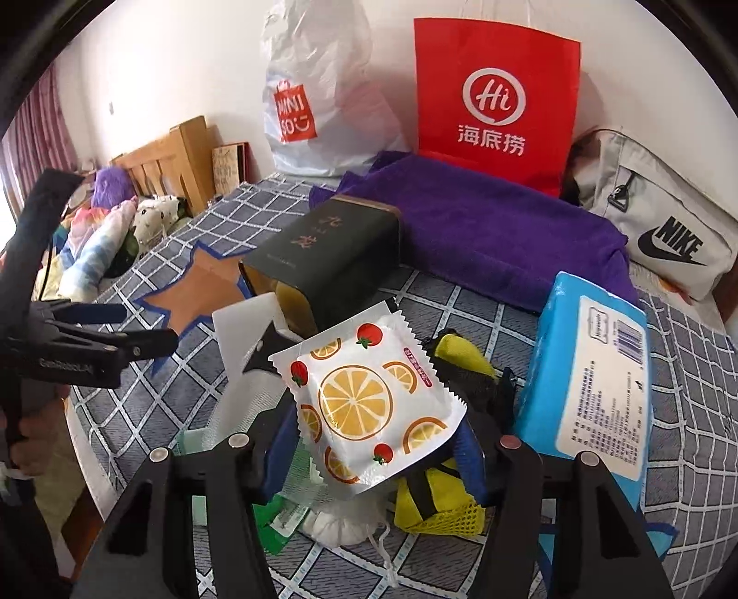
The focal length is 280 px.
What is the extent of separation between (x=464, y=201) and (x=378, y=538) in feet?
1.251

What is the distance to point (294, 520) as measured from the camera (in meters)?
0.110

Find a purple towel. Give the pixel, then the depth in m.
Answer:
(485, 230), 0.303 m

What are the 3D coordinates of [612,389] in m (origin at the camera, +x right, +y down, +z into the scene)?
(0.132, 0.042, 0.113)

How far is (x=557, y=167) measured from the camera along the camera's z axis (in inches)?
11.40

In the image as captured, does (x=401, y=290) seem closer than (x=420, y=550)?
No

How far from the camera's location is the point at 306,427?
0.099 meters

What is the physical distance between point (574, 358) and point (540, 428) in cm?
4.9

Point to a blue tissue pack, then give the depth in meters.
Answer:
[595, 373], 0.121 meters

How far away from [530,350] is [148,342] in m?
0.268

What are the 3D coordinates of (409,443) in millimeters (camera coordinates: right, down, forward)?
(12, 44, 90)

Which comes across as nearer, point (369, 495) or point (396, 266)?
point (369, 495)

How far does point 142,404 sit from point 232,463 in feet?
0.657

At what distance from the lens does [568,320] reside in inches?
5.76

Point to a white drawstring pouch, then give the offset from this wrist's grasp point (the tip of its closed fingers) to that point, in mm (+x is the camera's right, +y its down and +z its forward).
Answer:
[341, 520], offset (-18, 66, -17)

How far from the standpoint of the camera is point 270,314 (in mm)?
183

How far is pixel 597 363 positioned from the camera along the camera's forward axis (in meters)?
0.124

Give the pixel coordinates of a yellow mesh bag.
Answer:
(442, 502)

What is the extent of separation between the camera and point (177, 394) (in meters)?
0.182

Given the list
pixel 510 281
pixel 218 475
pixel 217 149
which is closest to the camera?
pixel 218 475

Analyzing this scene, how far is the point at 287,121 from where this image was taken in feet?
1.136
